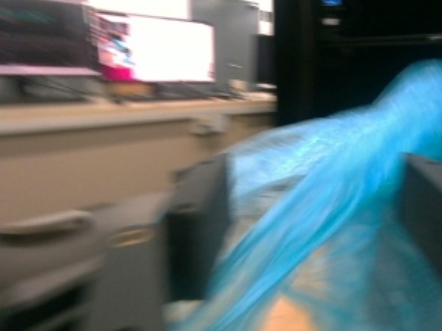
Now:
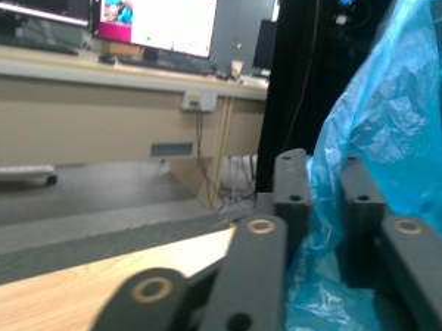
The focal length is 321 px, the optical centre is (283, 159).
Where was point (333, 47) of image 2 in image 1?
[327, 48]
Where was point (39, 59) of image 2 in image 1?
[56, 112]
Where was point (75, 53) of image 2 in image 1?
[87, 100]
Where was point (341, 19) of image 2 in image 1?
[327, 21]
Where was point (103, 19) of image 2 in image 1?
[106, 65]
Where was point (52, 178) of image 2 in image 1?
[83, 223]
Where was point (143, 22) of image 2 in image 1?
[146, 62]
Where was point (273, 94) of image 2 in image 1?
[281, 104]
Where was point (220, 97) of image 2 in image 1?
[230, 117]
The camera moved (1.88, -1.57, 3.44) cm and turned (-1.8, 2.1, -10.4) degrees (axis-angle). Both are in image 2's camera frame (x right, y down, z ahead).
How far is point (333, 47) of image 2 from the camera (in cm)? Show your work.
In image 1: (327, 48)
Lens distortion: small
Corrected for the turn = (327, 48) rotated by (1.8, -2.1, 10.4) degrees = (336, 46)
Parallax in x = 336 − 333 = 3 px, too small to triangulate
Depth ≈ 145.2 cm
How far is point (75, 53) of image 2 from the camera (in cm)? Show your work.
In image 1: (87, 100)
Lens distortion: small
Corrected for the turn = (87, 100) rotated by (1.8, -2.1, 10.4) degrees = (84, 51)
Parallax in x = 84 − 75 = 9 px, too small to triangulate
Depth ≈ 138.3 cm
